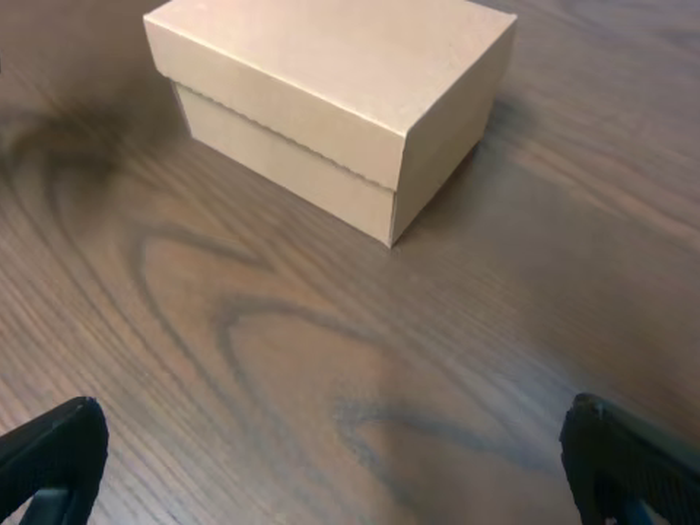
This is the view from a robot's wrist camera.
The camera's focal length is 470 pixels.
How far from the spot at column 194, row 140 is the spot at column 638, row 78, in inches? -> 15.2
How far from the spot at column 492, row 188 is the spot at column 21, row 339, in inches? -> 13.0
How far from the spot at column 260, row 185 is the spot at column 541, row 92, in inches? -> 10.0
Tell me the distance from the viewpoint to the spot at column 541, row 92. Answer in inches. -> 16.2
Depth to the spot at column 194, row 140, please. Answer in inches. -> 14.9
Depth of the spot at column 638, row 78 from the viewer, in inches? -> 16.6
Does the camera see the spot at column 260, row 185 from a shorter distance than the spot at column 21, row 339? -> no
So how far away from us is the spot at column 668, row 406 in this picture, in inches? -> 10.3
